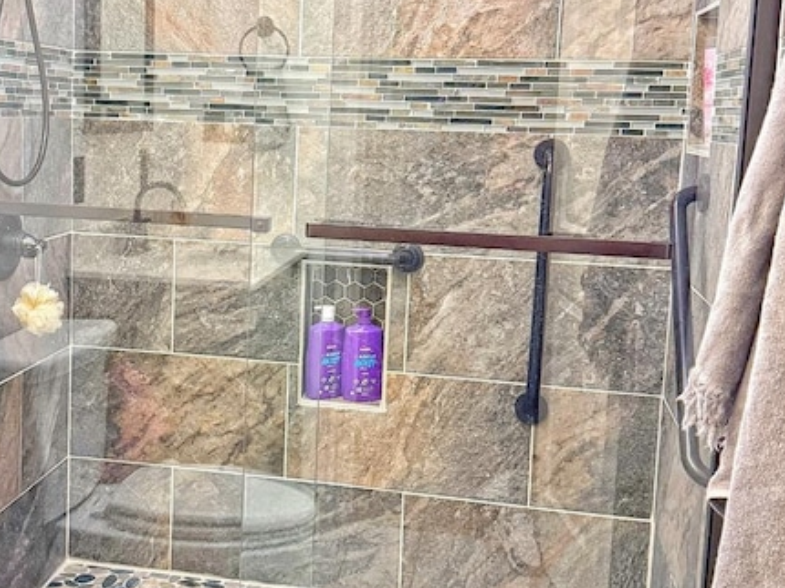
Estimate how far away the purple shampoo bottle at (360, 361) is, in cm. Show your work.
Endpoints: (364, 306), (361, 404)
Actual span ≈ 23.9 cm
Span in pixels = √((364 - 361)² + (404 - 306)²) = 98 px
Focal length ≈ 1040 px
Distance = focal length × actual span / span in pixels = 1040 × 23.9 / 98 = 253.6 cm
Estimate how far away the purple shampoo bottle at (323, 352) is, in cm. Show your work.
Endpoints: (326, 303), (321, 401)
Actual span ≈ 23.2 cm
Span in pixels = √((326 - 321)² + (401 - 303)²) = 98 px
Distance = focal length × actual span / span in pixels = 1040 × 23.2 / 98 = 246.2 cm
